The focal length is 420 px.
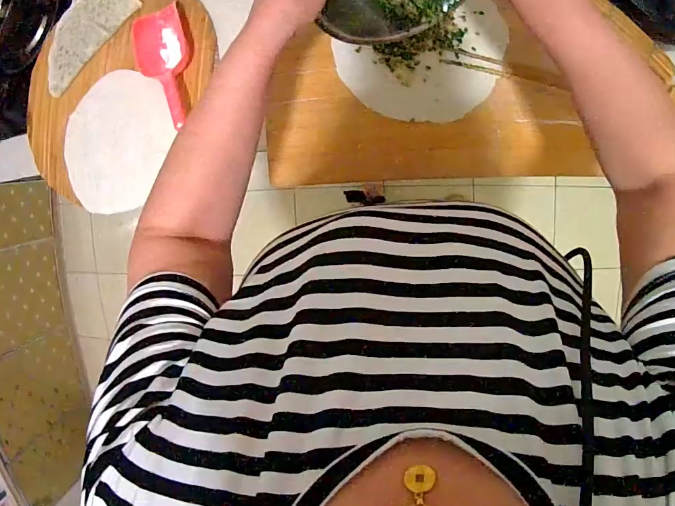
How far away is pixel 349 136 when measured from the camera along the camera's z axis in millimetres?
594

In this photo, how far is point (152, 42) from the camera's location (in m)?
0.593

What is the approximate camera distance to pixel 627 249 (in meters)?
0.274

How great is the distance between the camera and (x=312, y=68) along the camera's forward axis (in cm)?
58.2

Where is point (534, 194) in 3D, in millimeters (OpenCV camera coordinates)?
(669, -201, 1304)

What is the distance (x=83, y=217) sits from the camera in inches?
57.32

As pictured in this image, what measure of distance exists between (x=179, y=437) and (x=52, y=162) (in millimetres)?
708

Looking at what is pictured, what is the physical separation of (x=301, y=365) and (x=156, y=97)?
1.887 feet

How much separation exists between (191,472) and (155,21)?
695 millimetres

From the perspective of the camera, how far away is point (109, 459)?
0.180m

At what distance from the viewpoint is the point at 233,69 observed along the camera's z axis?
1.061 feet

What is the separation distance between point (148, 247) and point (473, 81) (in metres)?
0.487

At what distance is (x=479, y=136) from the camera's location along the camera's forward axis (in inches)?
22.54

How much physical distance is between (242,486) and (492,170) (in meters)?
0.553

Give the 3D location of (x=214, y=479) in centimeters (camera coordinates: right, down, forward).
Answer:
(-5.9, 10.7, 17.1)

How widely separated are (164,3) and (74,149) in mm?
306

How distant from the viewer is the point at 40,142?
64.4 centimetres

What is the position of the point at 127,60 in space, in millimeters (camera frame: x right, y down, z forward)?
(-370, -329, 603)
